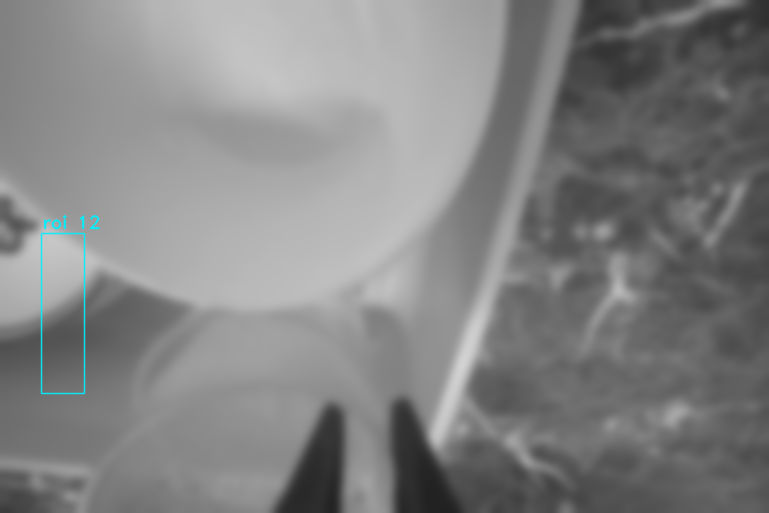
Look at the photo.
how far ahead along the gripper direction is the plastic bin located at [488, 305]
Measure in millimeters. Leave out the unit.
29
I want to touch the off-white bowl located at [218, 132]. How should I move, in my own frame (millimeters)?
left by 51; up by 73; forward by 50
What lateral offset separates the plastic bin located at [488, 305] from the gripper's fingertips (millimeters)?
right by 46
